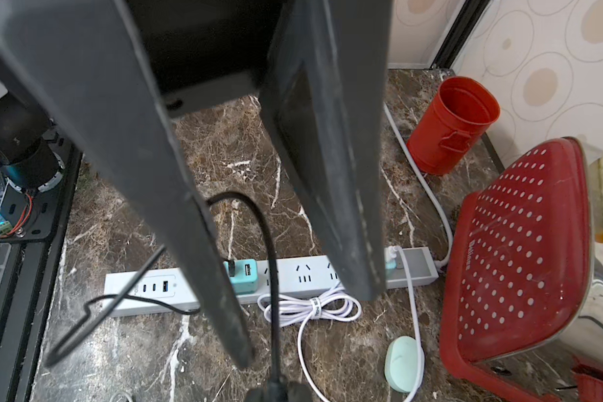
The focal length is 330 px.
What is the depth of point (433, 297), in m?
0.462
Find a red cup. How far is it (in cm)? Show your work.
Location: (452, 125)
Edges: (428, 107), (472, 146)
Size in pixels = √((472 − 428)² + (146 − 107)²) = 59 px
True size ≈ 8.6 cm
Distance from the camera = focal length × true size / size in pixels = 330 × 8.6 / 59 = 48.1 cm
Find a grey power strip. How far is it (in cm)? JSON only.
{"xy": [296, 275], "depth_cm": 42.3}
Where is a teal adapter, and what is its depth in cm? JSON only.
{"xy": [244, 275], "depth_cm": 36.6}
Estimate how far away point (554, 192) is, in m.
0.333
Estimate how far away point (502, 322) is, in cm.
33.1
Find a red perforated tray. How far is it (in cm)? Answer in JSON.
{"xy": [521, 256], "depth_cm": 34.0}
